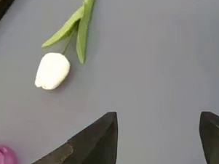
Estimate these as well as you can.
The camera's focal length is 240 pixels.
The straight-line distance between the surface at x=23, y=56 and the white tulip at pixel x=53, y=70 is 83 millimeters.
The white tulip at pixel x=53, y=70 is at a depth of 292 millimeters.
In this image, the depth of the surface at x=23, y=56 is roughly 350 millimeters.
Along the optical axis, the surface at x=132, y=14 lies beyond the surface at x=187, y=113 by 65 millimeters.
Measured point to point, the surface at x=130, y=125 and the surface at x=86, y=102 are 64 millimeters apart.
